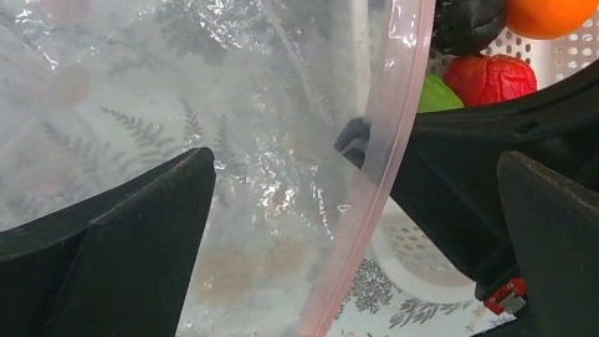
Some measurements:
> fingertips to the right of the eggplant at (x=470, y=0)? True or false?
false
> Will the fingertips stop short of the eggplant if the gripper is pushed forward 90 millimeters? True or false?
true
